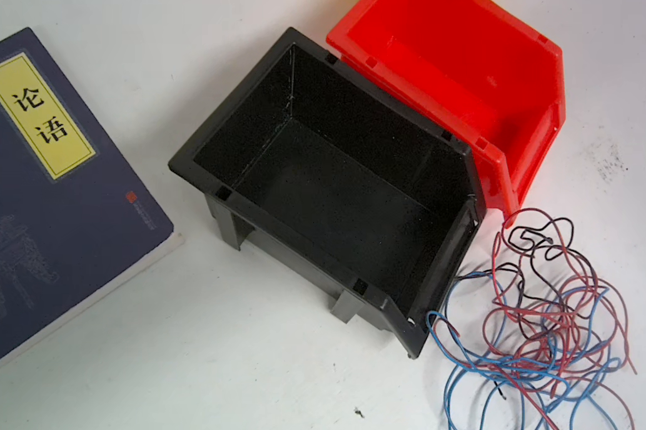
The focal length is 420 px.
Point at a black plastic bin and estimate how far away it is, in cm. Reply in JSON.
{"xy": [321, 167], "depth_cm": 32.9}
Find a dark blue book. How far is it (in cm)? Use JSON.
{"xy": [17, 209], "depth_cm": 26.6}
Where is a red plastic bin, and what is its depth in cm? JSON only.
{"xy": [426, 37], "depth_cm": 36.6}
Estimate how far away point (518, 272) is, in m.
0.34
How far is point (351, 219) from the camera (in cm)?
32.1
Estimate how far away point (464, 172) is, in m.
0.28
